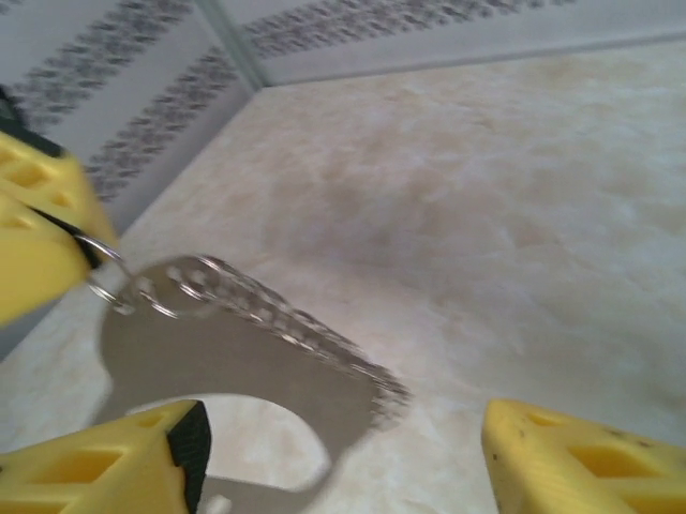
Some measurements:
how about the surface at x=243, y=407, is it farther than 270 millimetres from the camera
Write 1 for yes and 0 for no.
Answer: 1
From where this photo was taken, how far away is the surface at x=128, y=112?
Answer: Looks like 70.1 centimetres.
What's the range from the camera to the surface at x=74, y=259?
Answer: Roughly 11.1 centimetres.
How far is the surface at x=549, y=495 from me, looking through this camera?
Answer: Roughly 6.5 centimetres from the viewpoint.
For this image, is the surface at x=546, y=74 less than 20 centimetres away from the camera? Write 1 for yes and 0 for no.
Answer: 0
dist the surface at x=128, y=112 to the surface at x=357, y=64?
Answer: About 39.1 centimetres, straight-line.
